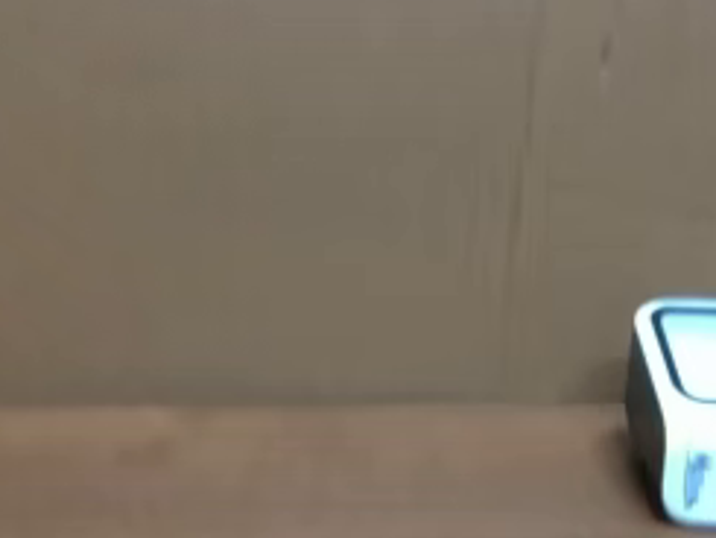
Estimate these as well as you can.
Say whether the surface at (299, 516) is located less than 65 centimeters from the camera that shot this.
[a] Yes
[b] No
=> a
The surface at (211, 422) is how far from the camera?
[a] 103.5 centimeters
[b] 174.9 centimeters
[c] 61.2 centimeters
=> c
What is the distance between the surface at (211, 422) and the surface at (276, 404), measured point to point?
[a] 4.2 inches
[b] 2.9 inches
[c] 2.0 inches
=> c
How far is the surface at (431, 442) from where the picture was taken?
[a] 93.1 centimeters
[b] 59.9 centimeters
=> b
